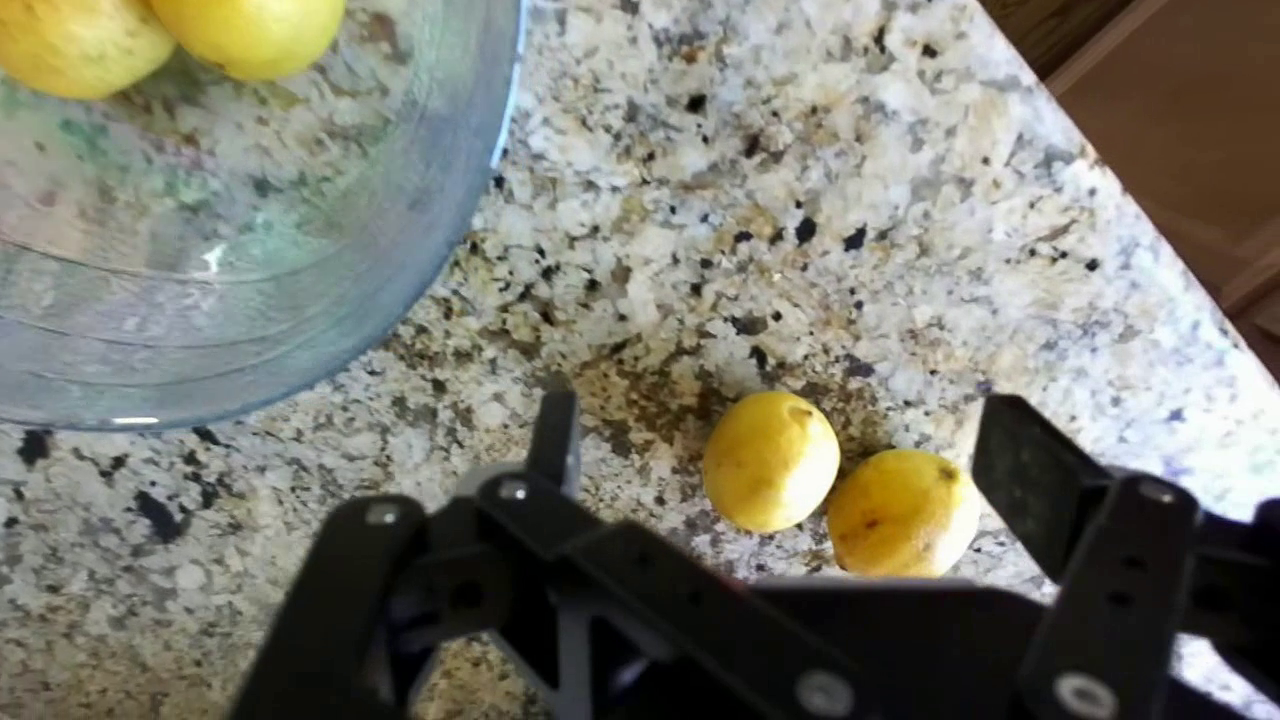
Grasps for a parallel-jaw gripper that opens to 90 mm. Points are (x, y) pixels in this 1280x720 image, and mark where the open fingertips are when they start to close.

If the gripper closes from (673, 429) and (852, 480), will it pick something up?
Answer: Yes

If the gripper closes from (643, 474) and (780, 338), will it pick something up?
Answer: No

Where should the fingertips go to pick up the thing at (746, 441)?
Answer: [[677, 471], [857, 430]]

